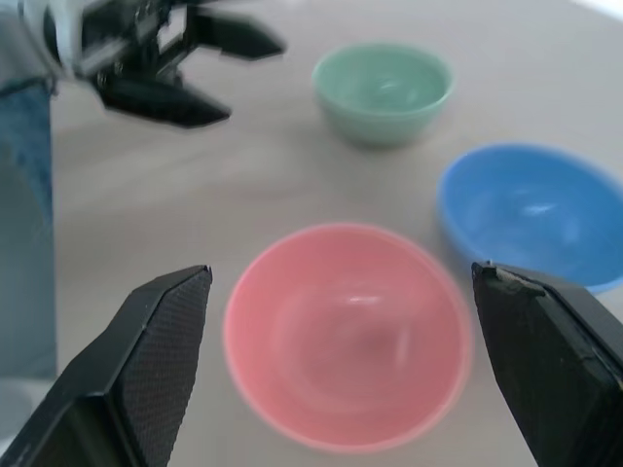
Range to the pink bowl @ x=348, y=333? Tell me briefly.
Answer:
The z-distance from the camera to the pink bowl @ x=348, y=333 is 26.2 cm.
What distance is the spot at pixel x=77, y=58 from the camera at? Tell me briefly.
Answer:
Relative to the camera, the spot at pixel x=77, y=58 sits at a depth of 21.3 cm.
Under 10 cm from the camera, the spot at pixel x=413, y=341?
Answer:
No
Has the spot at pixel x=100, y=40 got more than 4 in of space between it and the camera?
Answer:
Yes
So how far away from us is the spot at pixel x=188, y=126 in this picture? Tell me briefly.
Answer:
Along the camera's viewing axis, the spot at pixel x=188, y=126 is 24.1 cm out.
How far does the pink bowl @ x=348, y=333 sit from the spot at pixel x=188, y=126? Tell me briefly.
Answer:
The spot at pixel x=188, y=126 and the pink bowl @ x=348, y=333 sit about 17.3 cm from each other.
